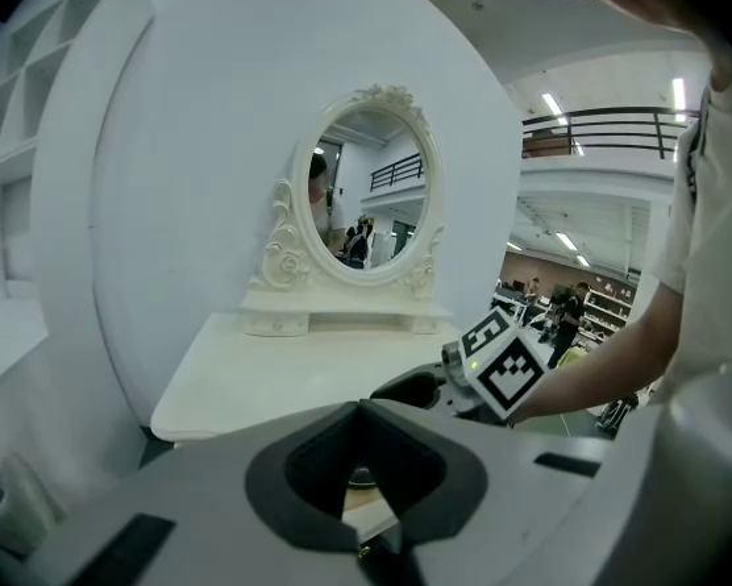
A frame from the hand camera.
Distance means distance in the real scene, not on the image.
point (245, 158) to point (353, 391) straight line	69.7 cm
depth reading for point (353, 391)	37.6 cm
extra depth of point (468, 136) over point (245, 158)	24.4 cm
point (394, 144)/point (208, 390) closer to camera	point (208, 390)
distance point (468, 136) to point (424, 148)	29.2 cm
